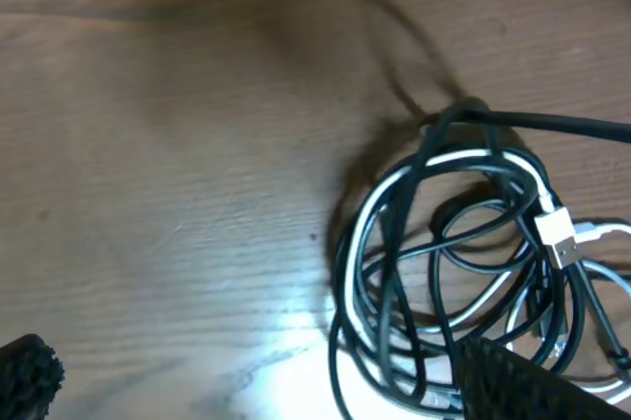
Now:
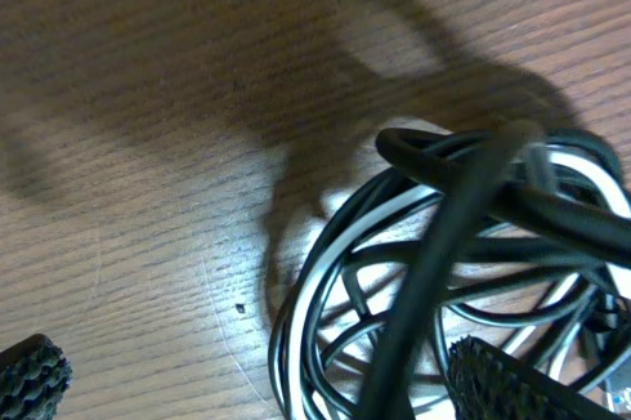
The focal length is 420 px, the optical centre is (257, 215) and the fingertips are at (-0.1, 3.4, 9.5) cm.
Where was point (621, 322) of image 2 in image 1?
[549, 286]
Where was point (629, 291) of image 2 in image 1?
[543, 238]
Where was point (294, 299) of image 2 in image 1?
[351, 224]
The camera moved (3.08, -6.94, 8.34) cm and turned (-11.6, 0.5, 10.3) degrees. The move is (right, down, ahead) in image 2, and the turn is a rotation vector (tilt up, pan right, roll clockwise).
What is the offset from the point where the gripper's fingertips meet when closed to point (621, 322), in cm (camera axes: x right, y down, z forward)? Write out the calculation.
Match in image 1: (549, 286)
Lens distortion: small
Corrected for the turn = (549, 286) rotated by (11.6, -0.5, -10.3) degrees = (544, 148)
Parallax in y = 148 - 322 = -174 px
Pixels from centre = 148 - 215 = -67 px
Depth = (focal length * move down - pixels from centre * move ahead) / parallax = (420 * (-6.94) - (-67) * 8.34) / (-174) = (-2914.8 - (-558.78)) / (-174) = -2356.02 / (-174) = 13.5 cm
Right of the camera: about 11.9 cm
Down from the camera: about 3.5 cm
Offset = (right, down, depth) - fingertips = (11.9, 3.5, 13.5) - (-0.1, 3.4, 9.5) = (12.0, 0.1, 4.0) cm
Is that point where the fingertips would close? no
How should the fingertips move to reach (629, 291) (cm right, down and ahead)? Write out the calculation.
Match in image 1: (543, 238)
Lens distortion: small
Corrected for the turn = (543, 238) rotated by (11.6, -0.5, -10.3) degrees = (536, 101)
Parallax in y = 101 - 291 = -190 px
Pixels from centre = 101 - 215 = -114 px
Depth = (focal length * move down - pixels from centre * move ahead) / parallax = (420 * (-6.94) - (-114) * 8.34) / (-190) = (-2914.8 - (-950.76)) / (-190) = -1964.04 / (-190) = 10.3 cm
Right of the camera: about 9.3 cm
Down from the camera: about 1.9 cm
Offset = (right, down, depth) - fingertips = (9.3, 1.9, 10.3) - (-0.1, 3.4, 9.5) = (9.4, -1.5, 0.8) cm
Is that point where the fingertips would close? no
